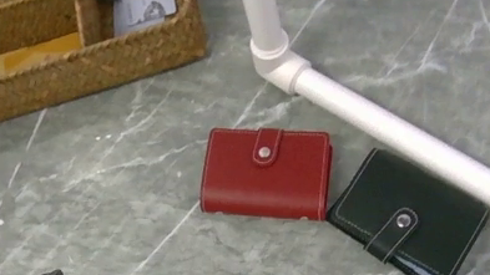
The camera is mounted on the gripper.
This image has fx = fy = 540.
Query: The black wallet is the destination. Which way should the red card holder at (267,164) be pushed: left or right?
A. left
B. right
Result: B
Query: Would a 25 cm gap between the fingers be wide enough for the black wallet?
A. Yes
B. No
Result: A
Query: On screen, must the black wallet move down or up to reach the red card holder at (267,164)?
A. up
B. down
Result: A
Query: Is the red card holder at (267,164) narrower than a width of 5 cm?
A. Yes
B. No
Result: B
